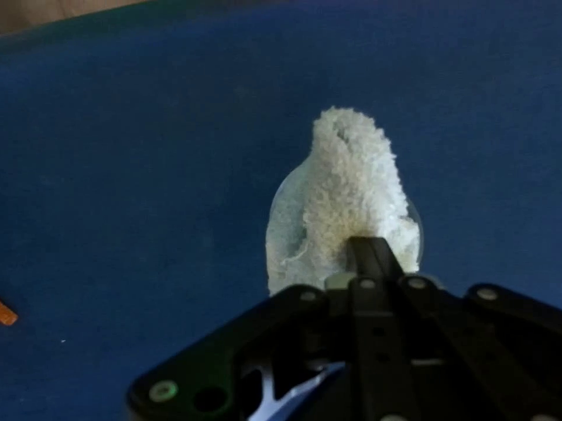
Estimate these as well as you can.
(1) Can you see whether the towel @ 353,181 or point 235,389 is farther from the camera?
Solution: the towel @ 353,181
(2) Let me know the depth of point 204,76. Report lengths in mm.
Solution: roughly 308 mm
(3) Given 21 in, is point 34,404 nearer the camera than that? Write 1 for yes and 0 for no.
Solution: 1
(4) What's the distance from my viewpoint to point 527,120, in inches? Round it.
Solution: roughly 12 in
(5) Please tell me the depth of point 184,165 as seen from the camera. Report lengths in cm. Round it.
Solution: roughly 32 cm
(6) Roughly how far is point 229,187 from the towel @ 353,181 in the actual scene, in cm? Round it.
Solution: roughly 16 cm
